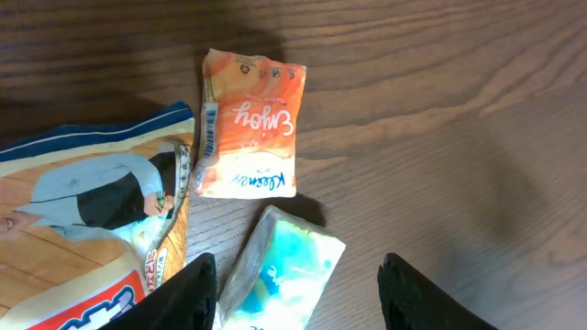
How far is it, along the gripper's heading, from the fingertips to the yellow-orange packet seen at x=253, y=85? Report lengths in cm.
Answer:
7.3 cm
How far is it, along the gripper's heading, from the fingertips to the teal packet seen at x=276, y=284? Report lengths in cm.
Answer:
4.7 cm
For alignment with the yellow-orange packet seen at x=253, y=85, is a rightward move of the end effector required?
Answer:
Nope
